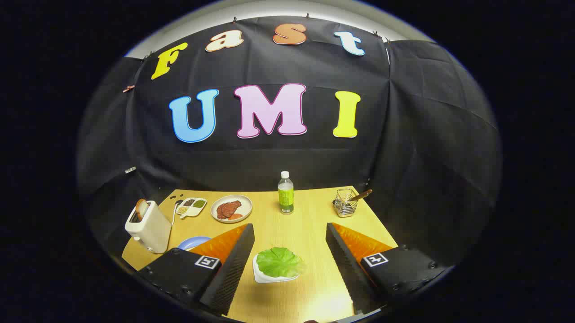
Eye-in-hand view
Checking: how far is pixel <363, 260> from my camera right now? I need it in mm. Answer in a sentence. The camera is separated from pixel <363, 260> by 64 millimeters.
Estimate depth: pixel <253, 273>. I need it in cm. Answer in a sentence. From where the picture was taken, pixel <253, 273> is about 31.0 centimeters away.
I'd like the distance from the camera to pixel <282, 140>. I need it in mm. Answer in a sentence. Pixel <282, 140> is at a depth of 737 millimeters.
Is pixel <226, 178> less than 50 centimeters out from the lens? no
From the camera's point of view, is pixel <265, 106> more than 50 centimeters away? yes
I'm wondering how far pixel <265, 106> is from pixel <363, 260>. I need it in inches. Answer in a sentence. The distance from pixel <363, 260> to pixel <265, 106> is 28.8 inches.
